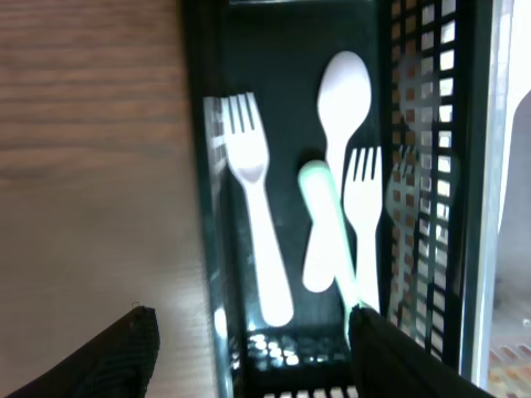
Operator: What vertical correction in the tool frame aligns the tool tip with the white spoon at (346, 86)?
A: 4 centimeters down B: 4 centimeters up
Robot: B
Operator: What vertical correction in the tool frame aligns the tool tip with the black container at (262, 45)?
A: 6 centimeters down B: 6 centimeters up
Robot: B
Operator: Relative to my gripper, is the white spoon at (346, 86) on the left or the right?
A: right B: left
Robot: A
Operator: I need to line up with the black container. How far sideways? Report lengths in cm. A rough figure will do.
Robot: 1 centimeter right
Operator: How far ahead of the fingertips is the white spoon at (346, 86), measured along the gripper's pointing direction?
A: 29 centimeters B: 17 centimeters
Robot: B
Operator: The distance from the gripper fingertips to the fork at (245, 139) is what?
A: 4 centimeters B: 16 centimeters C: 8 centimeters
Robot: B
